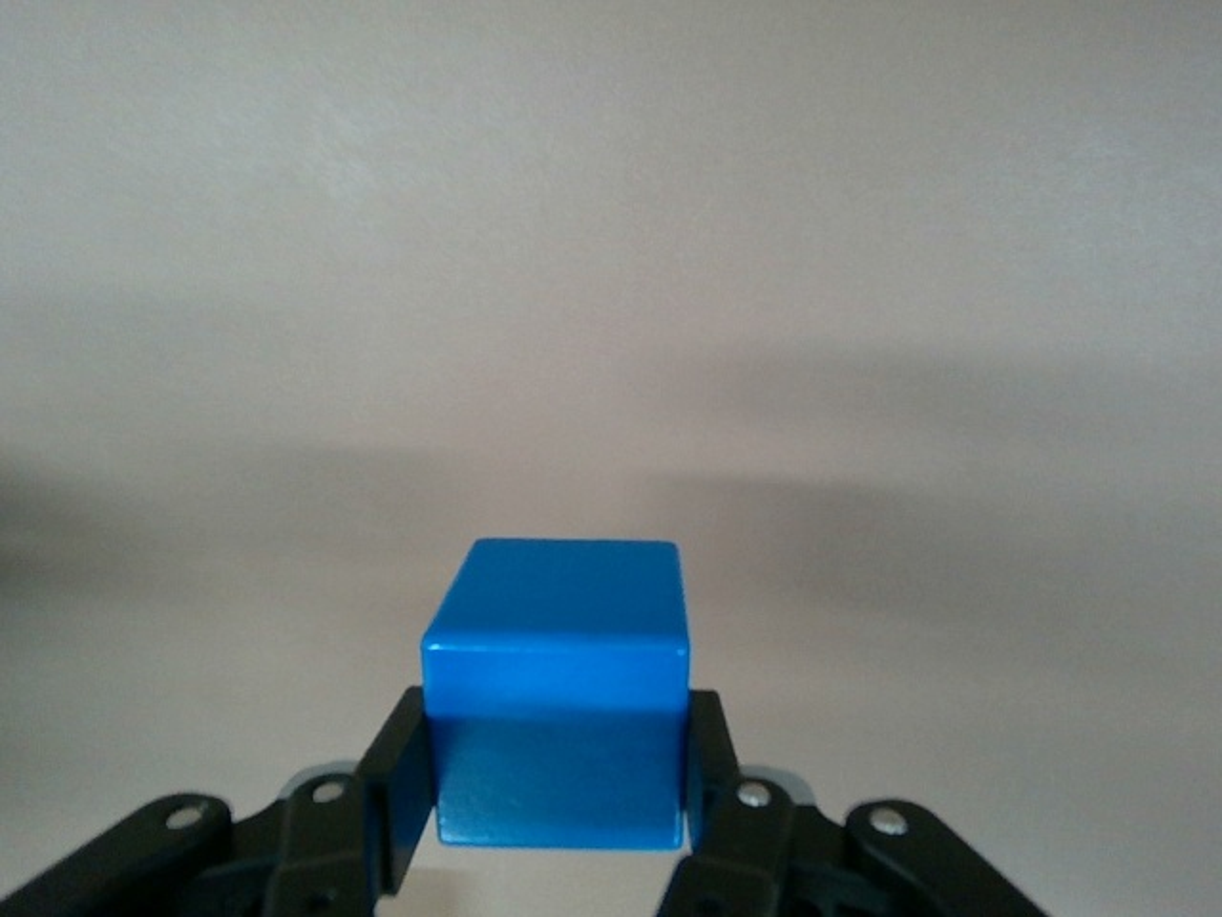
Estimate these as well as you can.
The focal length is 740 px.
[request] Is the blue block small enough across to fit a 0.93 inches opening? Format: JSON
[reply] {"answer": false}
[request] At what distance from the camera does the blue block appear, in inches? Format: JSON
[reply] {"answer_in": 5.3}
